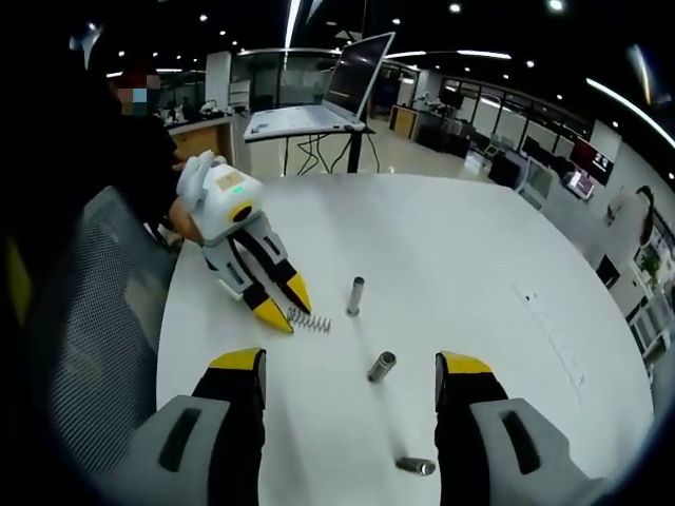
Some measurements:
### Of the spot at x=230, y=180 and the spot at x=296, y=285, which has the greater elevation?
spot at x=230, y=180

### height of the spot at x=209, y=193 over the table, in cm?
14.9

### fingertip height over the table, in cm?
10.3

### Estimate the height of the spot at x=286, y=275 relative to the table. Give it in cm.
4.3

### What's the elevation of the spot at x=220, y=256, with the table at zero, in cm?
7.8

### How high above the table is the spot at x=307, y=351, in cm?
0.0

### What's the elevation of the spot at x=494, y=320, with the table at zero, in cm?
0.0

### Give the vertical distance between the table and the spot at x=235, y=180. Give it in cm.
15.3

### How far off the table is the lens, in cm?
23.3

